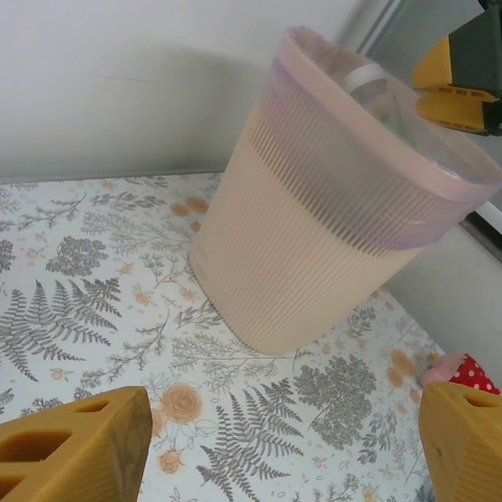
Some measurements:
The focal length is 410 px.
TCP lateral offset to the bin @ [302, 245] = right by 1.9 centimeters
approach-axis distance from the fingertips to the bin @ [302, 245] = 28.4 centimeters
